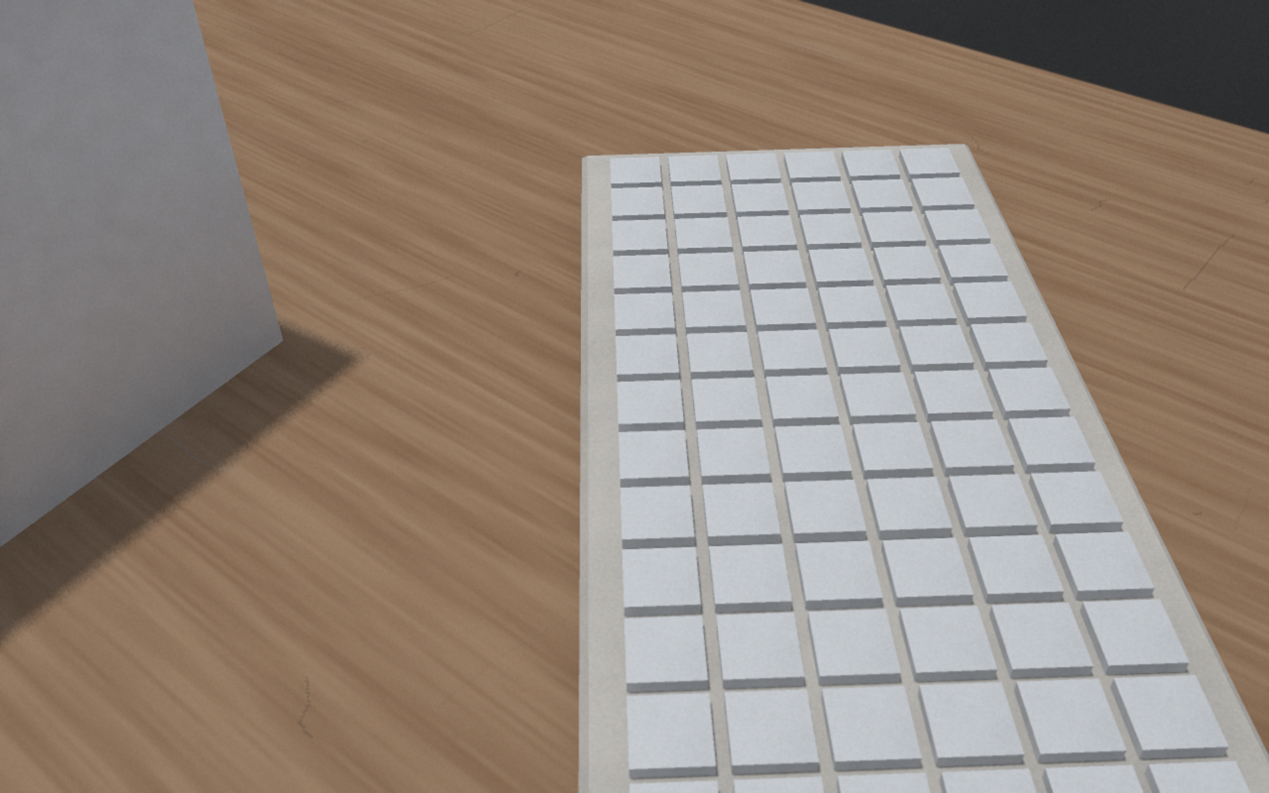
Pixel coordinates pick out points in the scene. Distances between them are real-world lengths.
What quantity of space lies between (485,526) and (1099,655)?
0.461ft

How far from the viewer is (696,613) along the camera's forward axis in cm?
25.0

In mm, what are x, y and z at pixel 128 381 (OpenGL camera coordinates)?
(-129, 4, -303)

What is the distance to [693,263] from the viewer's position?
13.52 inches

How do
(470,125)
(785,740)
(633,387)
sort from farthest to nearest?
(470,125)
(633,387)
(785,740)

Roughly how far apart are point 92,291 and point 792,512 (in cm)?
17.3

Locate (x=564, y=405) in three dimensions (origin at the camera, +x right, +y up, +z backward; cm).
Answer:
(-1.9, -0.3, -32.3)

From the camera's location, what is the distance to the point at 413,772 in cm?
23.9

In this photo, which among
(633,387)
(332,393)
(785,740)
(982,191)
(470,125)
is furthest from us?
(470,125)

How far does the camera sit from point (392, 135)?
44.0cm

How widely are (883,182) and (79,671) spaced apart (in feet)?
0.863

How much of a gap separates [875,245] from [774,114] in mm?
115

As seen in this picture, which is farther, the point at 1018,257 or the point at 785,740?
the point at 1018,257

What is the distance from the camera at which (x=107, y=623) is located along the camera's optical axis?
0.269 metres

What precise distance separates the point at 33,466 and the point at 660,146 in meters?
0.236

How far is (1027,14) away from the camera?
254.0 centimetres

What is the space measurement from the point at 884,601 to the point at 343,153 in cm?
27.2

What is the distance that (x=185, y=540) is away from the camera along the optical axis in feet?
0.944

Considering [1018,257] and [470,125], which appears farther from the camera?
[470,125]

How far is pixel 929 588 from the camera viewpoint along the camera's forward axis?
0.251m

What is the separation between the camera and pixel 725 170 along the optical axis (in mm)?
389

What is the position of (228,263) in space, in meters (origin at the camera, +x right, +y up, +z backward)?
(-0.108, 0.036, -0.319)

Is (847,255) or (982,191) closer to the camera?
(847,255)
